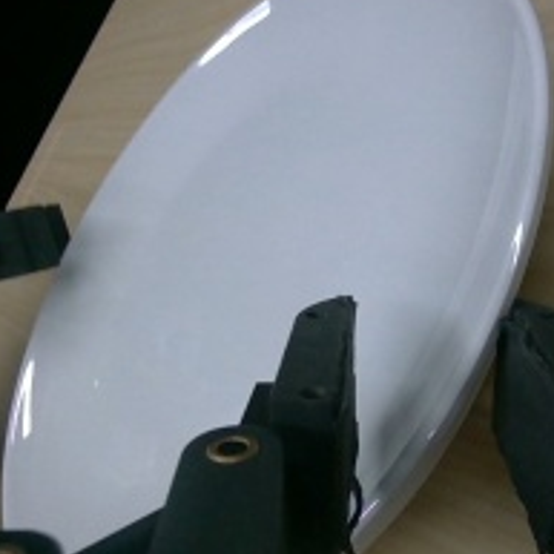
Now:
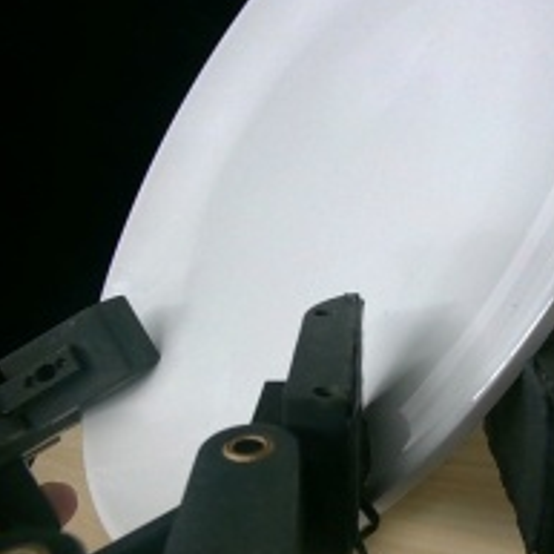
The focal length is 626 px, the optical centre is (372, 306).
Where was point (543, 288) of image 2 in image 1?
moved
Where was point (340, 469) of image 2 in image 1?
on the gripper
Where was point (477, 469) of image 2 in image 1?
out of view
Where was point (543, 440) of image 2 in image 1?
on the gripper
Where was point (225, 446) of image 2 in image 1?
on the gripper
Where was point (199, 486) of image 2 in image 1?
on the gripper
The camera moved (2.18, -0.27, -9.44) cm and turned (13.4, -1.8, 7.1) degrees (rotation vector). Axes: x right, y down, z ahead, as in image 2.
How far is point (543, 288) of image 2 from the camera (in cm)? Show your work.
In image 1: it moved, so can't triangulate
Depth ≈ 7.9 cm
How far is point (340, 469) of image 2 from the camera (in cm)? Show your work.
In image 1: it moves with the camera, so can't triangulate
Depth ≈ 7.3 cm
